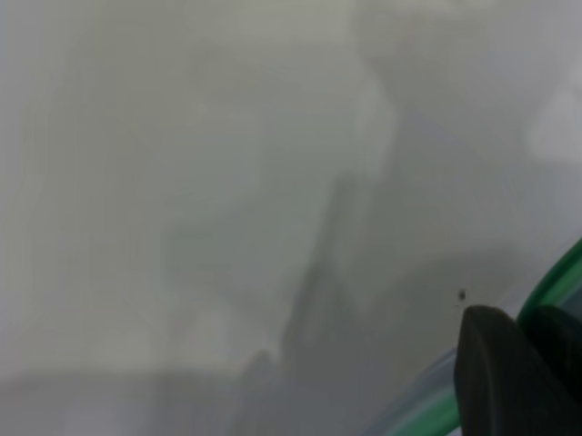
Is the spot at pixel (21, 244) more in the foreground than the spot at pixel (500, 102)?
Yes.
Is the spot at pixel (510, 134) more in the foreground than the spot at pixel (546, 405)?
No.
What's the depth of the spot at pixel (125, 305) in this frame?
Roughly 232 mm.
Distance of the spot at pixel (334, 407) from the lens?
Roughly 242 mm.
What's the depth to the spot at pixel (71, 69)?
Roughly 255 mm.
